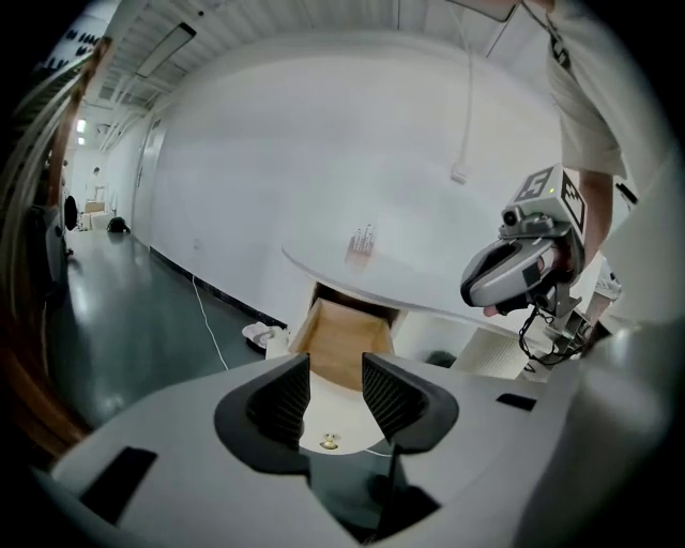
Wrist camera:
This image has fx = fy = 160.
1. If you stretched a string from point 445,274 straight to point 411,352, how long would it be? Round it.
~22 inches.
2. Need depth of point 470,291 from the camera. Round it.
~5 inches.
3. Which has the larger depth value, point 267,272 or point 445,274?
Point 267,272.
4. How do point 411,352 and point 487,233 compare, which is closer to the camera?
Point 487,233.
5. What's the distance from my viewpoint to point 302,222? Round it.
~37 inches.
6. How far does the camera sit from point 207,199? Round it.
~41 inches.
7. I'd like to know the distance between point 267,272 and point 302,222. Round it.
~17 inches.
